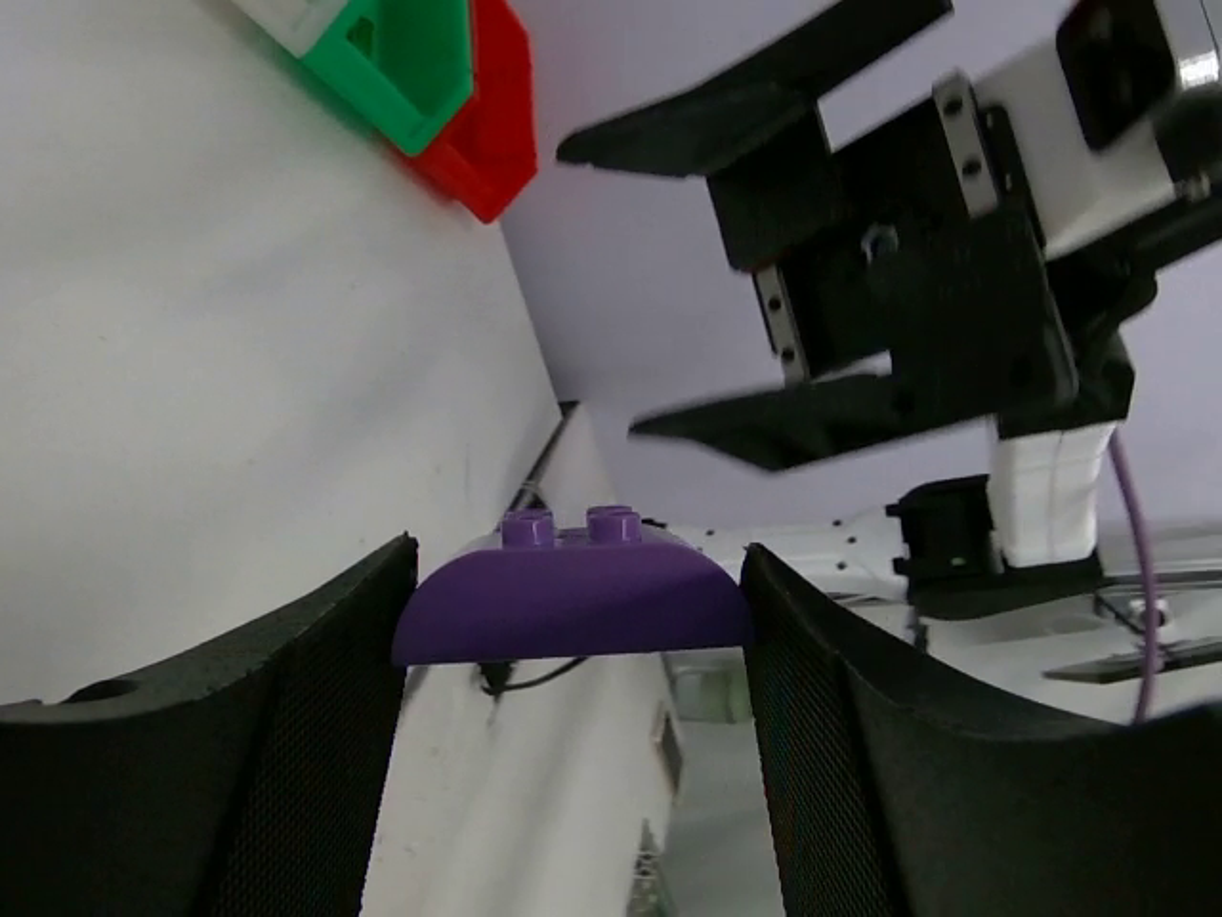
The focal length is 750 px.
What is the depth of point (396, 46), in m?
0.574
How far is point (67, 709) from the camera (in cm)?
6.6
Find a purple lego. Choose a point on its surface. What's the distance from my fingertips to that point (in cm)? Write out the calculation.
Where the fingertips would meet: pixel (578, 552), depth: about 14.9 cm
Purple lego: pixel (575, 595), depth: about 12.5 cm
Ahead = object depth - fingertip depth = 12.5 - 14.9 = -2.4 cm
Right of the fingertips: about 0.0 cm
Down from the fingertips: about 0.4 cm
Straight-line distance = sqrt(ahead^2 + right^2 + down^2) = sqrt((-2.4)^2 + 0.0^2 + 0.4^2) = 2.4 cm
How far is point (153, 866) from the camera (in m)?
0.066
